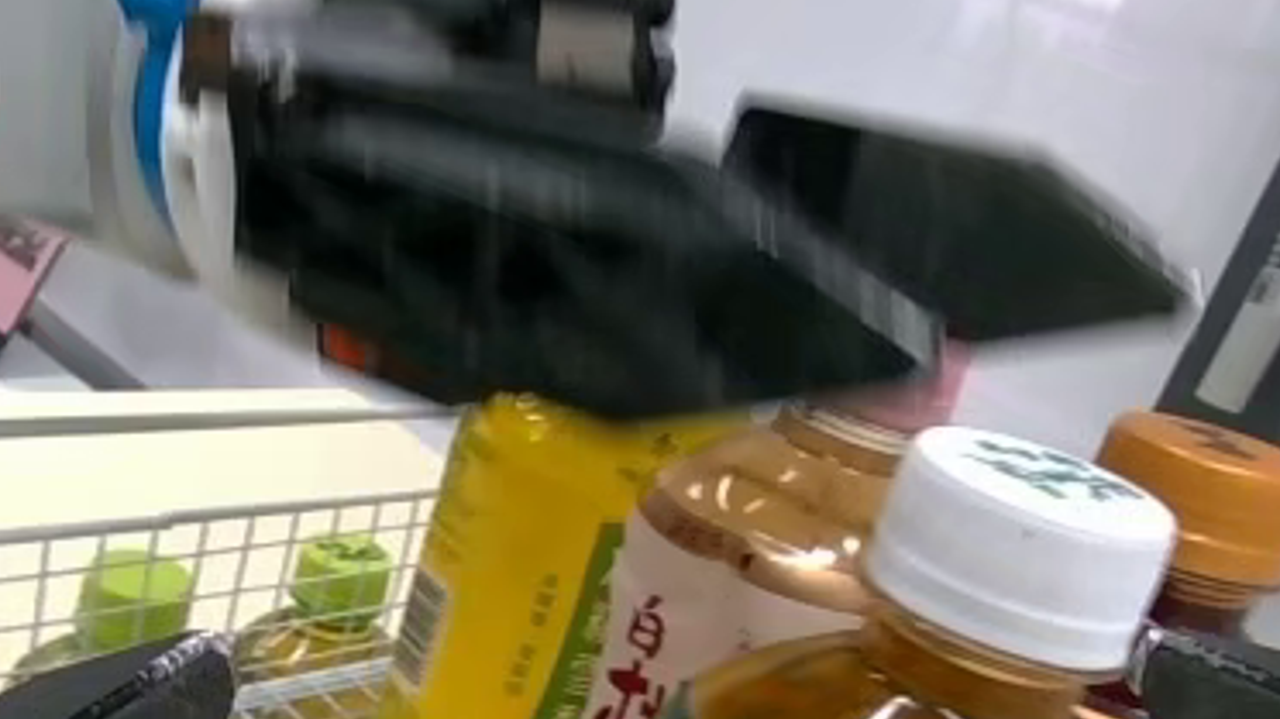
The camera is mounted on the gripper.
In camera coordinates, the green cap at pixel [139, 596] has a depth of 36.5 centimeters.
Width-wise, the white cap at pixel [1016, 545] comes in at 2.7 centimeters.
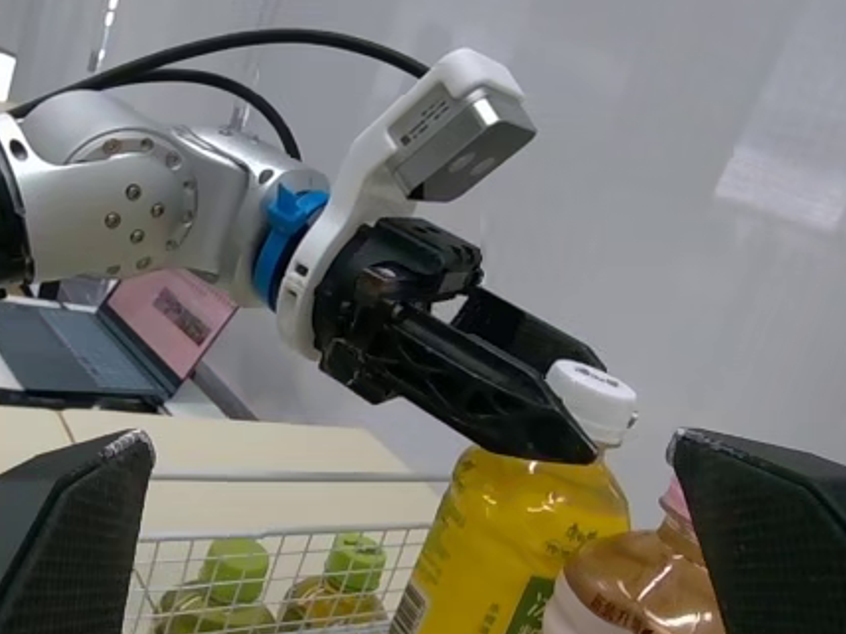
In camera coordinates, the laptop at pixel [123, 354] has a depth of 116.5 centimeters.
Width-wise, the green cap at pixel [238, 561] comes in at 3.1 centimeters.
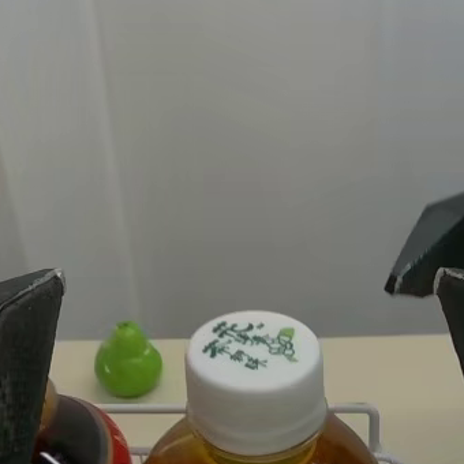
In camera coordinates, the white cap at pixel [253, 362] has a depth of 11.1 centimeters.
